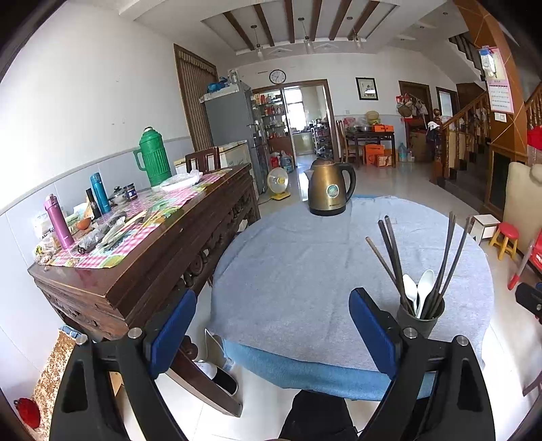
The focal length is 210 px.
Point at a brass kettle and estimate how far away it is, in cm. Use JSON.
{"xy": [328, 195], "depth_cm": 75.6}
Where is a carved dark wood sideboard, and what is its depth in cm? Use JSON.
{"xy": [104, 302], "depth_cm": 25.1}
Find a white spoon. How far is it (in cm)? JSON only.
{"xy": [426, 284], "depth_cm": 26.1}
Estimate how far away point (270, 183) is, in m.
2.744
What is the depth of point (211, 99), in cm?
257.4
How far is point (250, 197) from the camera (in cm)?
107.3
